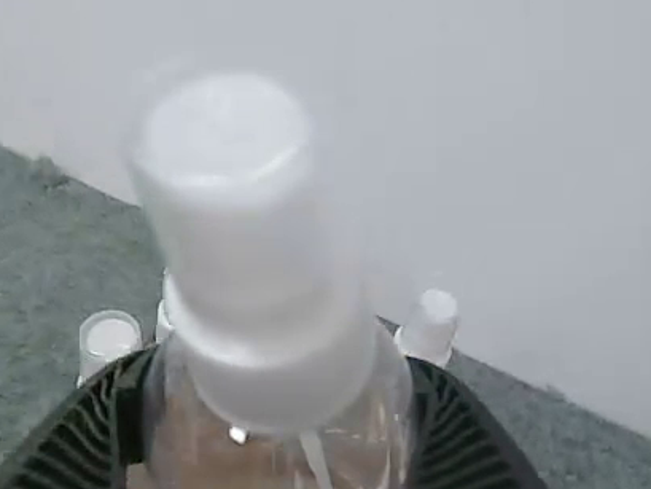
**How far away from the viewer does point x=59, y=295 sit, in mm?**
Looks like 463 mm.

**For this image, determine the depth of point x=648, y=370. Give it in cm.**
Estimated at 48.5 cm.

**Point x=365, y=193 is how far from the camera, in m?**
It's roughly 0.517 m from the lens.

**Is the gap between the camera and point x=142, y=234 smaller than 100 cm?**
Yes.

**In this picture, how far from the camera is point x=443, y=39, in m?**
0.429 m.

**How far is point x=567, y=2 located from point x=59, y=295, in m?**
It comes to 0.352 m.

